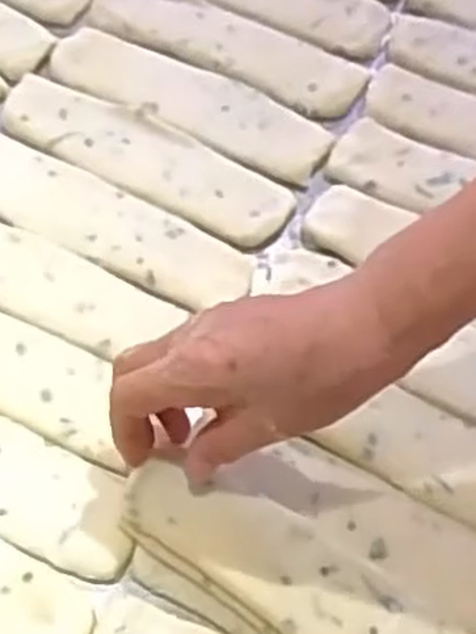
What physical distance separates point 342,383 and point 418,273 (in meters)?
0.056

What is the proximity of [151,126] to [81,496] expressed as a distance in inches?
10.43

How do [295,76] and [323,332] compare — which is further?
[295,76]

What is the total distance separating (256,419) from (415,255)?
0.320 ft

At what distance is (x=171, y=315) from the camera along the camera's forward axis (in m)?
0.543

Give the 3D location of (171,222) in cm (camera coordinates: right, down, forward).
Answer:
(-4.3, -5.9, 58.1)

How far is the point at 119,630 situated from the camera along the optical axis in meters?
0.439

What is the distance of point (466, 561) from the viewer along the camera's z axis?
48.9 centimetres

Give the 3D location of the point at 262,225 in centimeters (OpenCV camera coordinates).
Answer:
(1.4, -5.7, 58.9)

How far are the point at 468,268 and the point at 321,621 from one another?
0.594 ft

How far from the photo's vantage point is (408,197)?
24.22 inches

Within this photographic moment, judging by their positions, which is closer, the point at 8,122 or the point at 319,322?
the point at 319,322

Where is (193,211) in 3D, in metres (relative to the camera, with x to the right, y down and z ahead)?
(-0.029, -0.066, 0.590)

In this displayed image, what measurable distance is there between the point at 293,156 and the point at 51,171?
160mm

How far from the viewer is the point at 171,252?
0.568m

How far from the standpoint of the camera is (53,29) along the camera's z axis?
670 mm

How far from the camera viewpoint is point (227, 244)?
0.579 metres

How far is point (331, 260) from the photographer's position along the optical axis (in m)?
0.581

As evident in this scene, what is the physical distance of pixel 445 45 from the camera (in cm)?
69.5

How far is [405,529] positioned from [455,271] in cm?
17.2
